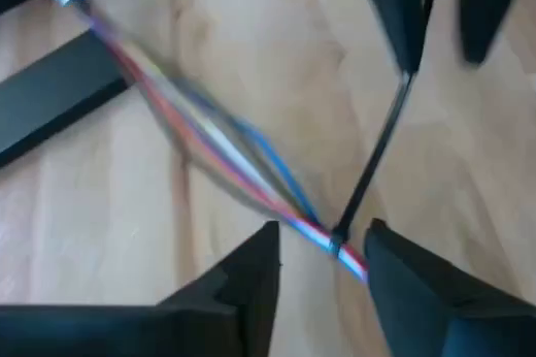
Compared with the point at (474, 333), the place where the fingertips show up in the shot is higher.
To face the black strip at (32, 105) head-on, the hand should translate 0.162 m to the left and 0.030 m up.
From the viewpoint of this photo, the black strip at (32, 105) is 0.195 m away.
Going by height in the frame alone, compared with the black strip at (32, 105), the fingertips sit lower.
